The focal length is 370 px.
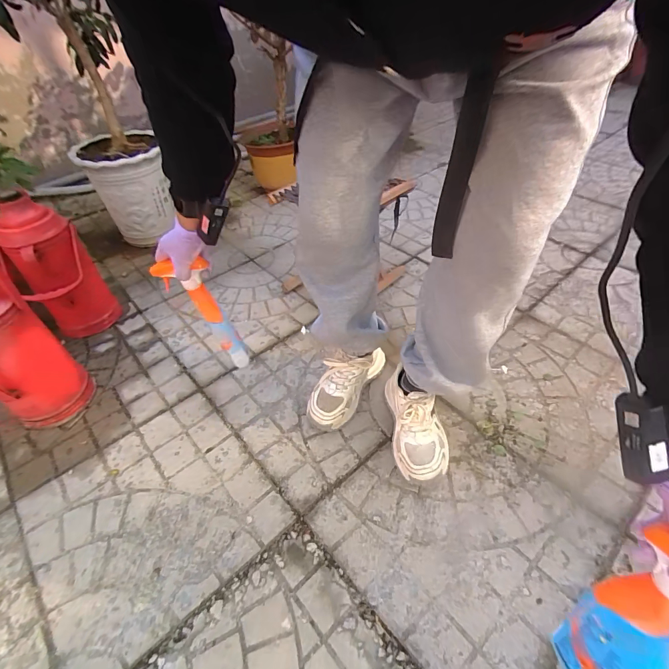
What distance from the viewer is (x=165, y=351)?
3.301 feet

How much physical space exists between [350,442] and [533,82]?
2.169 feet

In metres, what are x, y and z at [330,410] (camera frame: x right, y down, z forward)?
(-0.009, 0.159, 0.782)

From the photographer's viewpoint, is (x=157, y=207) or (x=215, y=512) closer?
(x=215, y=512)

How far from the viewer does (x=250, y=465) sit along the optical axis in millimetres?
767

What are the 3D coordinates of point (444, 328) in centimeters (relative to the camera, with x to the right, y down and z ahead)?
(18.0, -1.0, 60.7)

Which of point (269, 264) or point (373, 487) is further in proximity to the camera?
point (269, 264)

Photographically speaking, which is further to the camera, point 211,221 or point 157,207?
point 157,207

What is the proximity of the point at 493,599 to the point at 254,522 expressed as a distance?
41.5 centimetres

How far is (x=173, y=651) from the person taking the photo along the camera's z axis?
561mm

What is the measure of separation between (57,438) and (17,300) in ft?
1.026

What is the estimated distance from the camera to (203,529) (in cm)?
68.0

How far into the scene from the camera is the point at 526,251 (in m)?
0.456

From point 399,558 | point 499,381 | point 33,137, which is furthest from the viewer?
point 33,137

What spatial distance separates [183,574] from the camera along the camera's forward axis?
633 mm

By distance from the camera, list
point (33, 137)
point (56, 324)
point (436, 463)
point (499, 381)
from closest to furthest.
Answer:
point (436, 463) → point (499, 381) → point (56, 324) → point (33, 137)

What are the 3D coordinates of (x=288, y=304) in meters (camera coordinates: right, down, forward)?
(-0.140, -0.093, 1.138)

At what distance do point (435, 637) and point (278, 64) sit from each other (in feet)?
5.884

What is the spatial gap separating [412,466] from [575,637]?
1.027 feet

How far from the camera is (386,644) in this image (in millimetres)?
551

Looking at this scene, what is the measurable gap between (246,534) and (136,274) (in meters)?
0.992

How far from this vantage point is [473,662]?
532 millimetres

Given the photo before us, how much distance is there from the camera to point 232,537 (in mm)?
670
